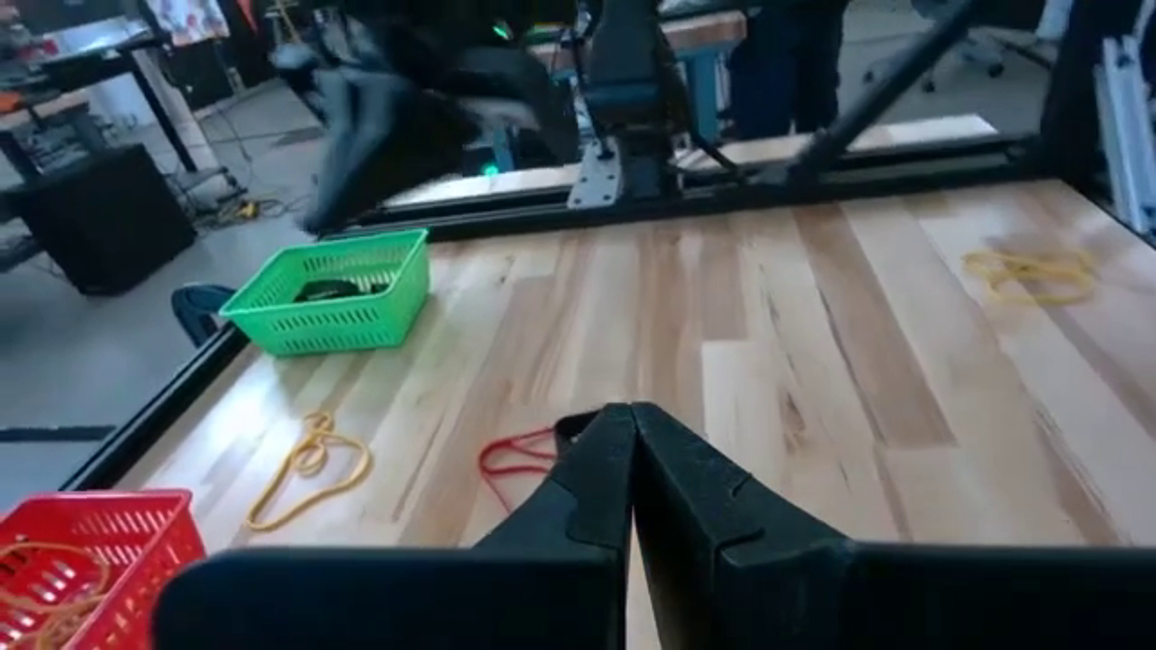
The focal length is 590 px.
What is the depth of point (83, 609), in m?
0.312
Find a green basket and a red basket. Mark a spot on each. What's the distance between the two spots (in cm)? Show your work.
Green basket: at (363, 322), depth ≈ 46.7 cm
Red basket: at (134, 526), depth ≈ 31.7 cm
Offset across the image ≈ 13.4 cm
Depth offset = 46.7 - 31.7 = 15.0 cm
Total distance = √(offset across the image² + depth offset²) = √(13.4² + 15.0²) = 20.1 cm
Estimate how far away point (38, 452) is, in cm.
198.1
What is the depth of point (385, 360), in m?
0.473
